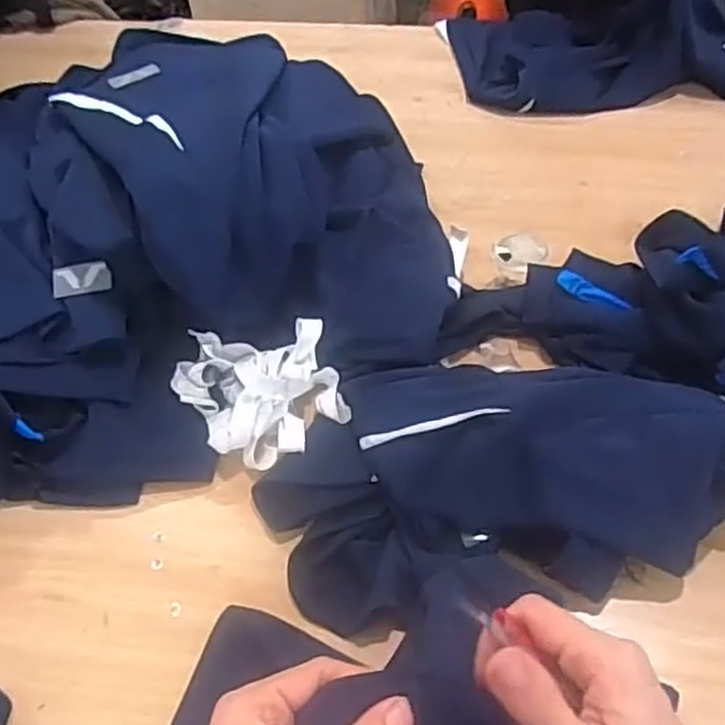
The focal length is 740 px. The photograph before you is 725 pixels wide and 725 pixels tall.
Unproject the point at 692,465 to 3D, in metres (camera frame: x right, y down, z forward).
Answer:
(0.247, 0.077, 0.544)

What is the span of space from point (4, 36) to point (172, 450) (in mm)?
858

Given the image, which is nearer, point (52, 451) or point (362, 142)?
point (52, 451)

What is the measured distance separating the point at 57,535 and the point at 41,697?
13.7 centimetres

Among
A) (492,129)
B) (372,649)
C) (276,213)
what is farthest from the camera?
(492,129)

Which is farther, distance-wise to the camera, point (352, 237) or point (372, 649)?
point (352, 237)

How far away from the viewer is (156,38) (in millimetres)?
852

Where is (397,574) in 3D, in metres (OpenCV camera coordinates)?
(0.028, 0.166, 0.573)

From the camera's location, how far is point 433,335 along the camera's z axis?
2.280 feet

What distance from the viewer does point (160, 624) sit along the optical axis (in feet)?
1.928

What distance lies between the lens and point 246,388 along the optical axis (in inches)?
25.34

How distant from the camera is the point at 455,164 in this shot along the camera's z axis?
0.913 metres

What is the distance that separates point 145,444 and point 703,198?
2.154 feet

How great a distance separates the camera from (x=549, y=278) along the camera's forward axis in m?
0.725

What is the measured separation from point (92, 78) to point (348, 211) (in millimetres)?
362

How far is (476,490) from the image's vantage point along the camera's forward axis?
585 mm

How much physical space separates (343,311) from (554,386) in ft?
0.680

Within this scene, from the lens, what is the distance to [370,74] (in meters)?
1.053

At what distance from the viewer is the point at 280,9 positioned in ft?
6.750

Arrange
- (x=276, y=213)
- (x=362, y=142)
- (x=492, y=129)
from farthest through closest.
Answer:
(x=492, y=129), (x=362, y=142), (x=276, y=213)

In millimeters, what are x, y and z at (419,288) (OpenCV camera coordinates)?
(55, -71, 707)

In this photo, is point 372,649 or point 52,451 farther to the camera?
point 52,451

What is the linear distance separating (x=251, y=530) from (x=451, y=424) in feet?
0.640
